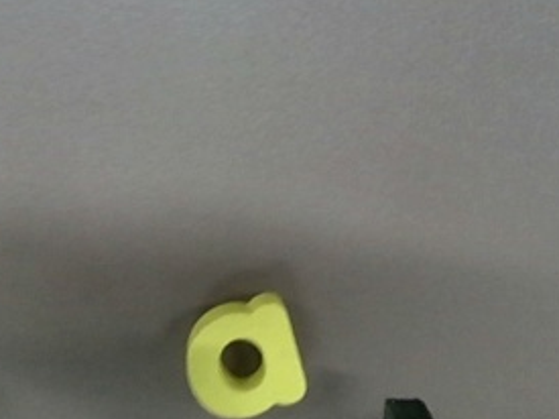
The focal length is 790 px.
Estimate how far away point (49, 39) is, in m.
0.176
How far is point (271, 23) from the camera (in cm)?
17.9
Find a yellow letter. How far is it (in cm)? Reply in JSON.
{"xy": [259, 322], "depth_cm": 17.7}
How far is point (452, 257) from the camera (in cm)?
18.5
